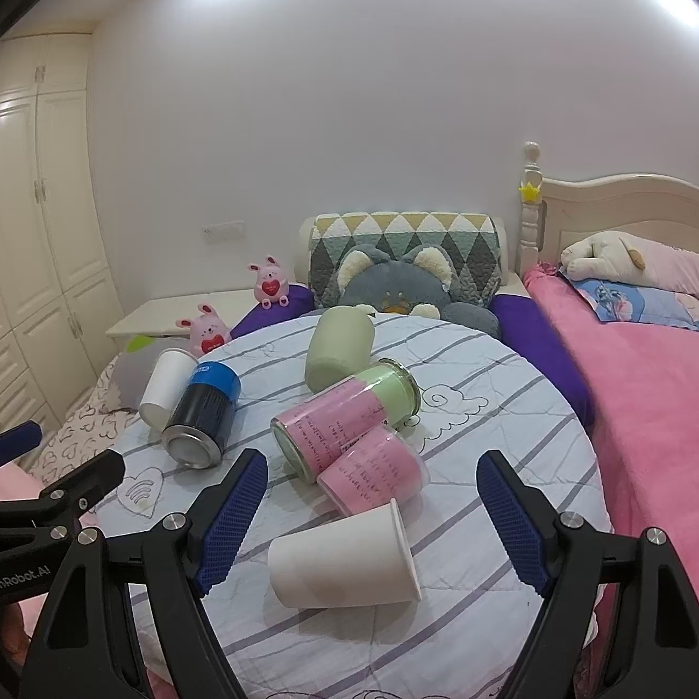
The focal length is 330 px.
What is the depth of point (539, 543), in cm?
6.5
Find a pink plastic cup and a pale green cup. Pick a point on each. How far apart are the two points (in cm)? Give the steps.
Pink plastic cup: pixel (371, 473), depth ≈ 23.2 cm
Pale green cup: pixel (339, 350), depth ≈ 36.8 cm
Offset in the image plane ≈ 10.3 cm
Depth offset = 36.8 − 23.2 = 13.6 cm
Distance = √(offset in the image plane² + depth offset²) = √(10.3² + 13.6²) = 17.1 cm
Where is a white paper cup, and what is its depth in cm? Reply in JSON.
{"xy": [344, 560], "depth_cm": 16.9}
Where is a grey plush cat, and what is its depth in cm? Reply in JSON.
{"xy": [398, 291], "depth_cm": 96.7}
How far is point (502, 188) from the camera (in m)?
1.037
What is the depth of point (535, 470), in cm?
26.9
